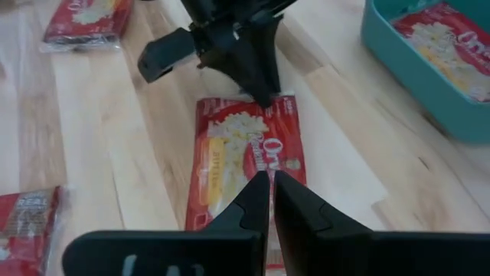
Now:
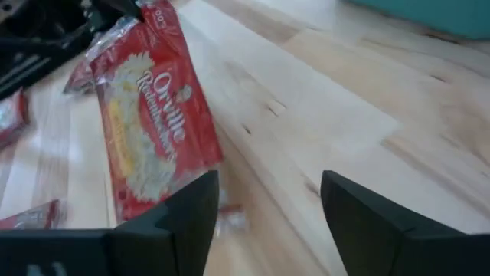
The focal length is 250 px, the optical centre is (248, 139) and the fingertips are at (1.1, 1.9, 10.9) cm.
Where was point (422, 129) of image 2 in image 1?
[402, 204]
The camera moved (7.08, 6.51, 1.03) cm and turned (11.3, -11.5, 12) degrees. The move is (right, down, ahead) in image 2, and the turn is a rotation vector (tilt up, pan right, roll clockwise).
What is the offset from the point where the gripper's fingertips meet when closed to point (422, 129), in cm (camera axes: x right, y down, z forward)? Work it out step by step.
Same point in image 1: (402, 204)
Lens distortion: small
Without the rotation = (402, 204) rotated by (-11.3, 11.5, -12) degrees = (517, 228)
Parallax in y = 228 - 129 = 99 px
Pixels from centre = 228 - 139 = 89 px
Depth = (focal length * move down - pixels from centre * move ahead) / parallax = (250 * 6.51 - 89 * 1.03) / 99 = (1627.5 - 91.67) / 99 = 1535.83 / 99 = 15.5 cm
Right of the camera = (x - centre x) * depth / focal length = (422 - 248) * 15.5 / 250 = 10.8 cm
Down from the camera = (y - centre y) * depth / focal length = (129 - 139) * 15.5 / 250 = -0.6 cm
Offset = (right, down, depth) - fingertips = (10.8, -0.6, 15.5) - (1.1, 1.9, 10.9) = (9.7, -2.5, 4.6) cm
If I closed now, would that point be between the fingertips? no
